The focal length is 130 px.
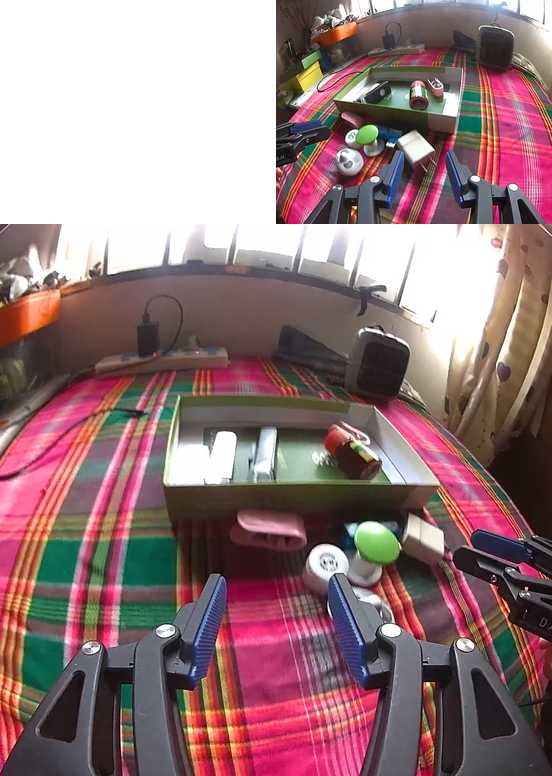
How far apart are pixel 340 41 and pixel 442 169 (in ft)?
2.312

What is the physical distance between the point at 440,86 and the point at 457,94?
0.038 metres

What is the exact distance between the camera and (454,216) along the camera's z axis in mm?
98

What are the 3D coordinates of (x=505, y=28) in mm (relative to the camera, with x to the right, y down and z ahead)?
(361, -354, 355)

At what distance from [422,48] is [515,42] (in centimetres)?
40.3

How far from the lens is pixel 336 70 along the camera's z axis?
54.6 cm

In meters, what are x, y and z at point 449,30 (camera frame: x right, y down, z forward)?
(0.143, -0.354, 0.470)

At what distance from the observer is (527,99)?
213 millimetres

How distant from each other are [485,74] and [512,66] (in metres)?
0.170

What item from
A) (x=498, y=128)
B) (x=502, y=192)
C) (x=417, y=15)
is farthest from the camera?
(x=417, y=15)

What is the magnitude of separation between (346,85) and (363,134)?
27.8 cm

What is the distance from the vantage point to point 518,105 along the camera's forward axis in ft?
0.665

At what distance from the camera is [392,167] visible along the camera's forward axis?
0.293ft

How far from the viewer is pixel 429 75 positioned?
29.0 cm

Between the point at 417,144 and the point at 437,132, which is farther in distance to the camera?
the point at 437,132

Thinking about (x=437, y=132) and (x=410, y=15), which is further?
(x=410, y=15)

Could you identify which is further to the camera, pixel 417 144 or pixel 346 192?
pixel 417 144

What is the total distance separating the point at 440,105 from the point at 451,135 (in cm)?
6.8

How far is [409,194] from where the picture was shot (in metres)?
0.125

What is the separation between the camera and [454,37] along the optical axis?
0.475m

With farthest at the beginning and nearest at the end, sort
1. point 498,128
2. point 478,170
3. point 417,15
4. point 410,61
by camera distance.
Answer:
point 417,15 > point 410,61 > point 498,128 > point 478,170

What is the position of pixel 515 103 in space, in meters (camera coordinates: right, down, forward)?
(0.205, -0.021, 0.209)

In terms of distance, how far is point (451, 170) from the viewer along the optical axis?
87 millimetres
